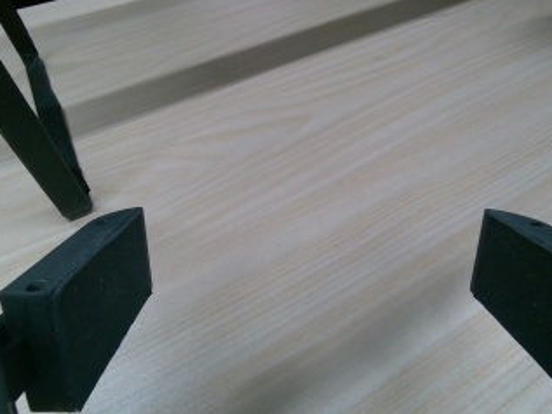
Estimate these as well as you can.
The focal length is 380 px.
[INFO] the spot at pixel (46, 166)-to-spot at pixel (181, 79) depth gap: 12.0 centimeters.
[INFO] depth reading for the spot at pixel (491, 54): 26.4 centimeters.
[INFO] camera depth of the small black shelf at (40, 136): 13.6 centimeters.
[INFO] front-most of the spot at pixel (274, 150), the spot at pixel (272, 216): The spot at pixel (272, 216).
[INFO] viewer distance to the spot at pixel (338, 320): 13.4 centimeters.
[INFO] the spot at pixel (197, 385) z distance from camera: 12.1 centimeters.
